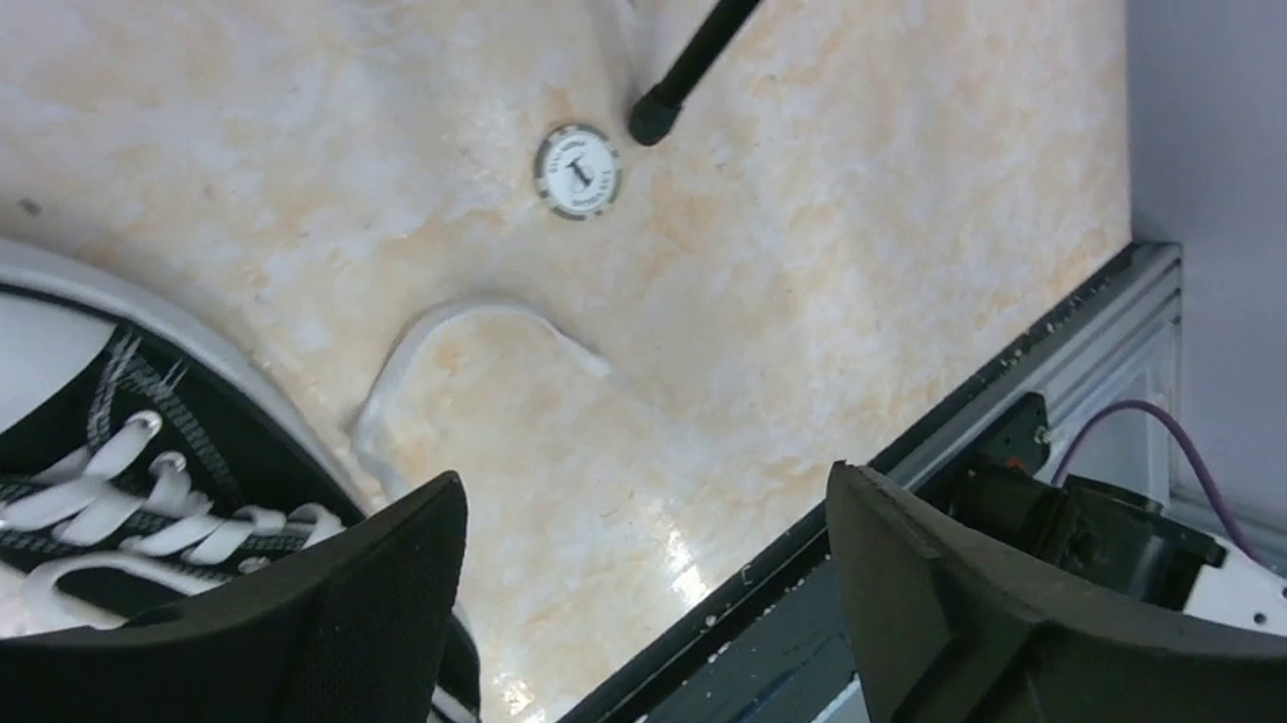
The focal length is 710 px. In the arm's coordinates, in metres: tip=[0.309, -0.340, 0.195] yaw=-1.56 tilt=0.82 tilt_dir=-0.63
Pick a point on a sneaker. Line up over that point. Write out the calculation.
Sneaker: at (151, 478)
Where the gripper would land: (427, 353)
Gap right in the image ≈ -0.097 m
Gap up in the image ≈ -0.026 m
Image right, in the arm's axes = (cos(yaw), sin(yaw)) = (cos(-1.56), sin(-1.56)) = (0.011, -1.000)
Image up, in the arm's axes = (-sin(yaw), cos(yaw)) = (1.000, 0.011)
Move = gap right × image right + gap up × image up = -0.097 × (0.011, -1.000) + (-0.026) × (1.000, 0.011) = (-0.027, 0.097) m
New position = tip + move = (0.309, -0.340) + (-0.027, 0.097) = (0.282, -0.243) m
Distance to move = √((-0.027)² + 0.097²) = 0.101 m
Already lined up (within 0.02 m)? 0.101 ≥ 0.02, so no
